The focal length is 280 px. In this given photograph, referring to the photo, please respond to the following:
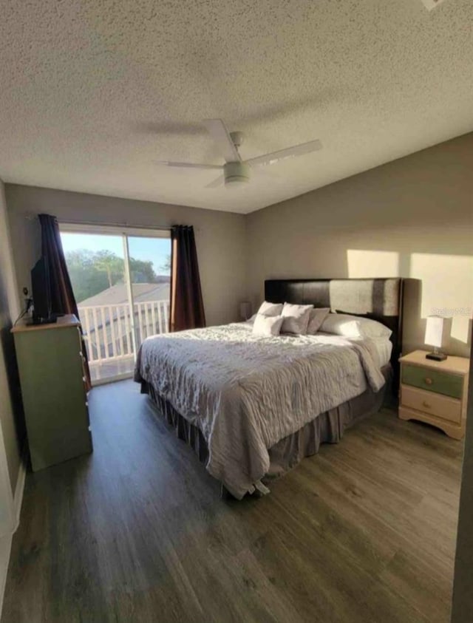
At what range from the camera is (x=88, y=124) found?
1966 millimetres

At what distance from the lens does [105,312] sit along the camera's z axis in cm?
429

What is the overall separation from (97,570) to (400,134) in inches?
142

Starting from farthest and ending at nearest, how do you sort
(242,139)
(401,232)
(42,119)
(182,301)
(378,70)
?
(182,301)
(401,232)
(242,139)
(42,119)
(378,70)

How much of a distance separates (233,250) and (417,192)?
9.49 ft

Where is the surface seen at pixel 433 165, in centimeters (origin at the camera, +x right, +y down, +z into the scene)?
(186, -138, 262)

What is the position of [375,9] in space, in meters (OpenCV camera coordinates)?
(0.60, -1.32, 1.21)

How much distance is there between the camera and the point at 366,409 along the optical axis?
9.00ft

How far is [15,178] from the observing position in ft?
9.67

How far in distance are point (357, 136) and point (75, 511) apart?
11.4ft

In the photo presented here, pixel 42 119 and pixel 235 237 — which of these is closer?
pixel 42 119

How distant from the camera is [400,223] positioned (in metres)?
2.93

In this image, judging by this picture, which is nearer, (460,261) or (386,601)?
(386,601)

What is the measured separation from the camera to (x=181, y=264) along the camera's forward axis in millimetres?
4250

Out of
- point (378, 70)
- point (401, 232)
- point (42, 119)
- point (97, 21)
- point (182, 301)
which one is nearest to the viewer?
point (97, 21)

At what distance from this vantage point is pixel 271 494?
1.85 m

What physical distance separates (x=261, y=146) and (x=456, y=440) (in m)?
3.01

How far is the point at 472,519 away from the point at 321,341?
2.19m

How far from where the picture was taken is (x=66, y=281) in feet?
11.1

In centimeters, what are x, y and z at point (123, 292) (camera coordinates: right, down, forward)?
(-171, -29, 421)

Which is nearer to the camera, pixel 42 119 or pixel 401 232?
pixel 42 119

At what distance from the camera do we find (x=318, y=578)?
133 cm

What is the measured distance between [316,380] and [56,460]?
2.18m
